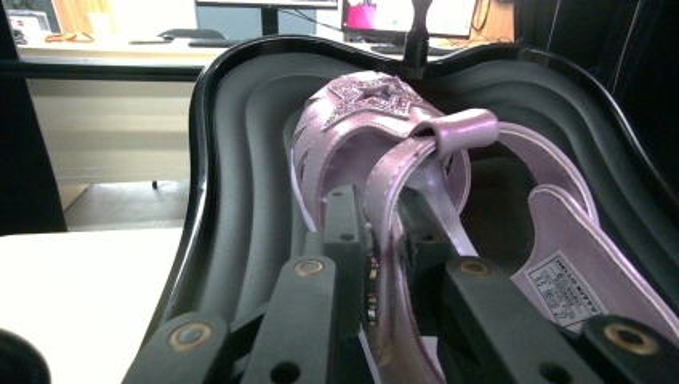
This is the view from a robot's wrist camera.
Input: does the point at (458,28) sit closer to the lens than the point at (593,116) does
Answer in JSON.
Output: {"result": false}
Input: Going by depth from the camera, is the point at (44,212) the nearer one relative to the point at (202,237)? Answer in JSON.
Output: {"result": false}
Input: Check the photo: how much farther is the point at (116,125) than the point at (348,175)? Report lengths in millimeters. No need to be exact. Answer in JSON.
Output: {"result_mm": 1141}
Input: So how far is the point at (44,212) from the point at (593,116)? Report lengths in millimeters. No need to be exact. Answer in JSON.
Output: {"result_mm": 1260}
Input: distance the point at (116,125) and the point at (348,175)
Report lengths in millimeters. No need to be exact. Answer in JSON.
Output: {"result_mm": 1435}
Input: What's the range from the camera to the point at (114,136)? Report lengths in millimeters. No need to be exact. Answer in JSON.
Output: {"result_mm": 1316}
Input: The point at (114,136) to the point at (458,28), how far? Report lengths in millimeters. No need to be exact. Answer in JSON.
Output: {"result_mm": 1468}
